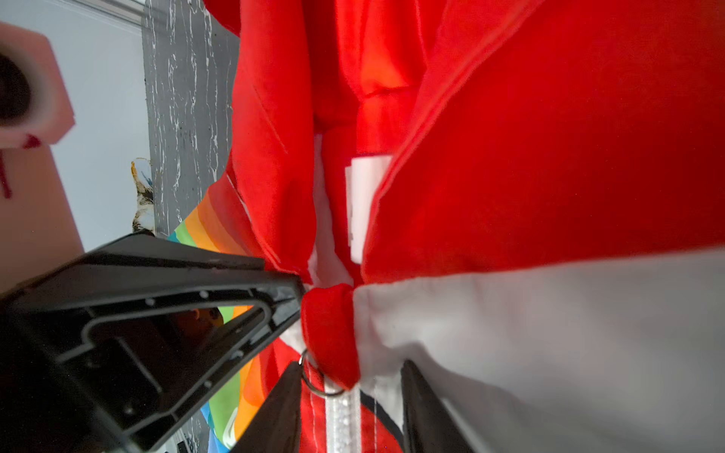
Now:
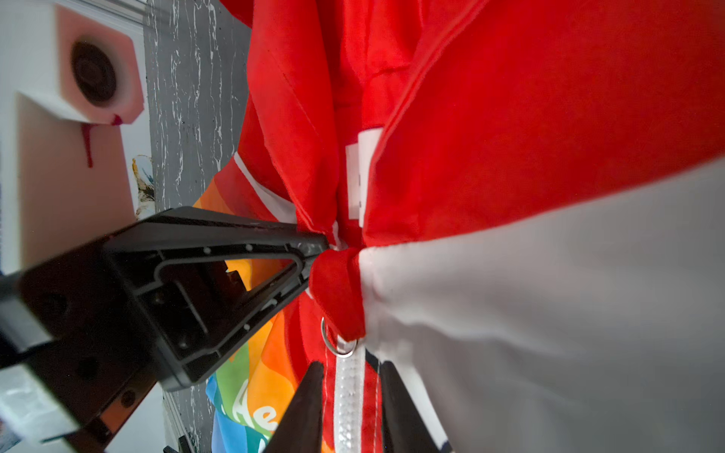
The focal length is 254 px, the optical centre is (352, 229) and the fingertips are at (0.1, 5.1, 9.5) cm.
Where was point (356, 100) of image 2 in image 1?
[350, 119]
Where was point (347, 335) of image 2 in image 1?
[337, 379]
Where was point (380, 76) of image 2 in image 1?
[375, 97]
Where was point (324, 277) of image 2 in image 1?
[313, 314]
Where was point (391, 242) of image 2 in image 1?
[395, 277]
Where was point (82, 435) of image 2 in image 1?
out of view
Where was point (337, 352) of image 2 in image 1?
[325, 395]
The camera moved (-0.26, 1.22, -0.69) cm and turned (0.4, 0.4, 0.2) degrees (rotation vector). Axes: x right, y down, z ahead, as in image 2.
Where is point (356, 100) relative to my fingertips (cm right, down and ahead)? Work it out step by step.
Same point in image 1: (350, 119)
Lens distortion: small
Corrected for the turn = (350, 119) rotated by (-0.4, -0.4, -0.2) degrees = (348, 121)
Disparity in y = 121 − 100 = 21 px
Pixels from centre = 121 − 229 = -108 px
Depth = (focal length × move down − pixels from centre × move ahead) / disparity = (254 × 1.22 − (-108) × (-0.69)) / 21 = (309.88 − 74.52) / 21 = 235.36 / 21 = 11.2 cm
Right of the camera ≈ 0.2 cm
Down from the camera ≈ -5.3 cm
From the fingertips = (right, down, depth) − fingertips = (0.2, -5.3, 11.2) − (0.1, 5.1, 9.5) = (0.1, -10.4, 1.7) cm
Between the fingers? no
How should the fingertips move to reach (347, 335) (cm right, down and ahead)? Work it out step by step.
Same point in image 1: (337, 379)
Lens distortion: small
Corrected for the turn = (337, 379) rotated by (-0.4, -0.4, -0.2) degrees = (336, 382)
Disparity in y = 382 − 335 = 47 px
Pixels from centre = 382 − 229 = 153 px
Depth = (focal length × move down − pixels from centre × move ahead) / disparity = (254 × 1.22 − 153 × (-0.69)) / 47 = (309.88 − (-105.57)) / 47 = 415.45 / 47 = 8.8 cm
Right of the camera ≈ -0.2 cm
Down from the camera ≈ 3.5 cm
From the fingertips = (right, down, depth) − fingertips = (-0.2, 3.5, 8.8) − (0.1, 5.1, 9.5) = (-0.3, -1.6, -0.7) cm
Between the fingers? maybe
